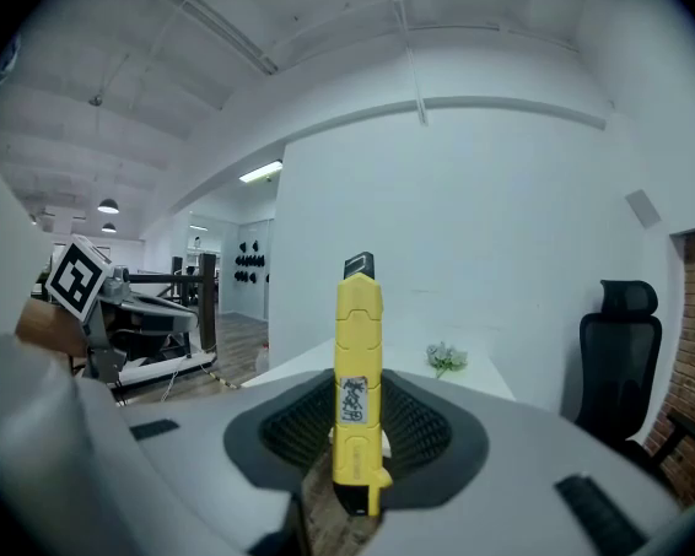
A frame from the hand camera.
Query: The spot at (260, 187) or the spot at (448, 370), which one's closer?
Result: spot at (448, 370)
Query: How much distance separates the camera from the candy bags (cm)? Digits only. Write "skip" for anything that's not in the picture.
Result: skip
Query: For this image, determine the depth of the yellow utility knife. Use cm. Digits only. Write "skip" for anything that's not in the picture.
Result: 10.6
